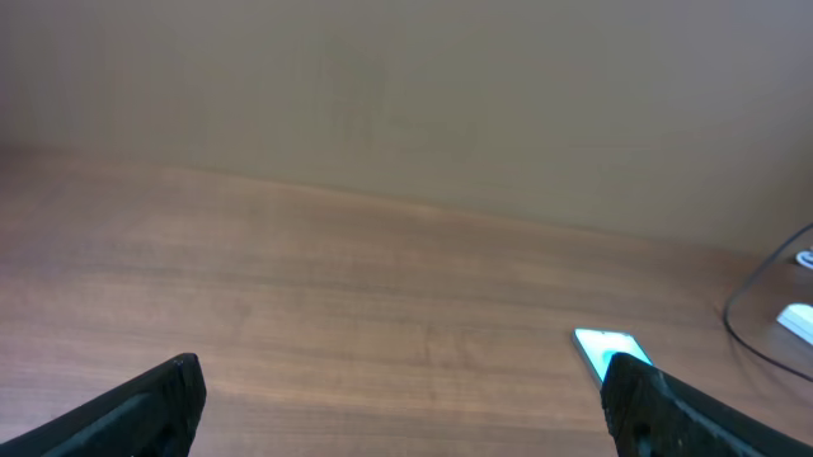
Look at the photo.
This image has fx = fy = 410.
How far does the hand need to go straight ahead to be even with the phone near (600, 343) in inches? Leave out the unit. 10.0
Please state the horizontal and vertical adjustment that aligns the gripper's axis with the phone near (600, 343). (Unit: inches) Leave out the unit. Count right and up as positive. [7.7, -8.5]
